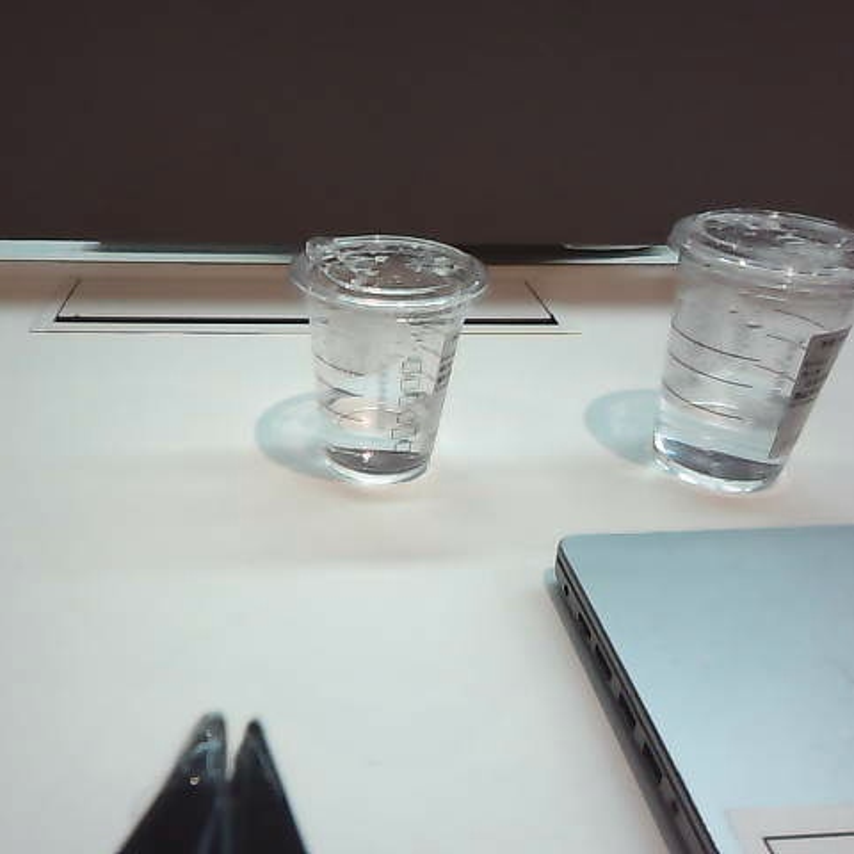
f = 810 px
> Estimate how much forward motion is left before the fingertips draw even with the laptop at (x=725, y=676). Give it in millimetres. Leave out the unit.
140
> Which way is the laptop at (x=725, y=676) from the gripper, left or right?
right
